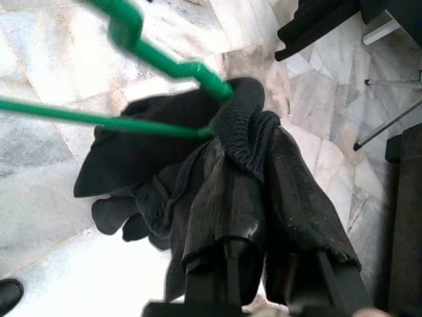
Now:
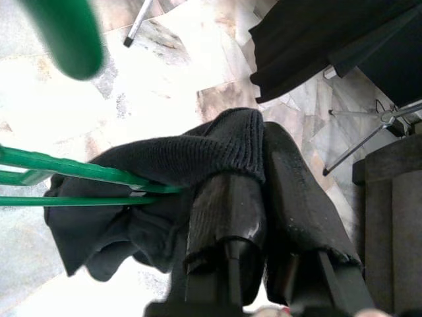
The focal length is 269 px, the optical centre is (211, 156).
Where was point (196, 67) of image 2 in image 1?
[223, 27]
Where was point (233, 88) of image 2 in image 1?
[261, 51]
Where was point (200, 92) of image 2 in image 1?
[225, 54]
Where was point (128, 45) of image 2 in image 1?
[150, 1]
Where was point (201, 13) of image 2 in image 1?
out of view
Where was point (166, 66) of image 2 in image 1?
[190, 24]
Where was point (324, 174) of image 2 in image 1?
[355, 149]
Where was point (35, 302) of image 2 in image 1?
[57, 256]
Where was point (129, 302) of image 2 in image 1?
[148, 265]
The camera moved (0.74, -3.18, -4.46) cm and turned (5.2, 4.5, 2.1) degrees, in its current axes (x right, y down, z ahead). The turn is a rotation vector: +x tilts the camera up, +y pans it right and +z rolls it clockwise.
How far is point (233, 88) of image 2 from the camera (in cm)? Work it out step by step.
Match in image 1: (261, 51)
Lens distortion: small
Corrected for the turn = (261, 51) rotated by (-5.2, -4.5, -2.1) degrees = (235, 78)
Shift in y = 78 - 88 = -10 px
Pixels from centre = 78 - 156 = -78 px
Depth = (focal length * move down - pixels from centre * move ahead) / shift = (269 * (-3.18) - (-78) * (-4.46)) / (-10) = (-855.42 - 347.88) / (-10) = -1203.3 / (-10) = 120.3 cm
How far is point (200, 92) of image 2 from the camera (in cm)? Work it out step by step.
Match in image 1: (225, 54)
Lens distortion: small
Corrected for the turn = (225, 54) rotated by (-5.2, -4.5, -2.1) degrees = (201, 81)
Shift in y = 81 - 92 = -11 px
Pixels from centre = 81 - 156 = -75 px
Depth = (focal length * move down - pixels from centre * move ahead) / shift = (269 * (-3.18) - (-75) * (-4.46)) / (-11) = (-855.42 - 334.5) / (-11) = -1189.92 / (-11) = 108.2 cm
